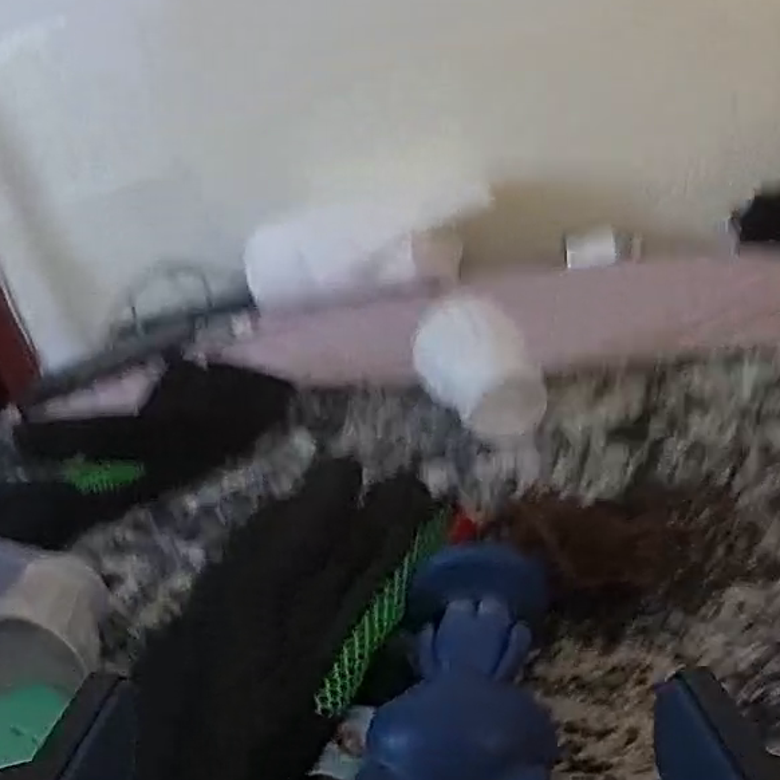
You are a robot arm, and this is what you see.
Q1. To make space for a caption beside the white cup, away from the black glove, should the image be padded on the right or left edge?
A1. Right

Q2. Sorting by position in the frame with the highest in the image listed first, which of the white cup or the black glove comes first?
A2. The white cup

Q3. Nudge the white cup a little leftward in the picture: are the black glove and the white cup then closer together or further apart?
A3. Closer together

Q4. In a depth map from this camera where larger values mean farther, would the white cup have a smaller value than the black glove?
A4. No

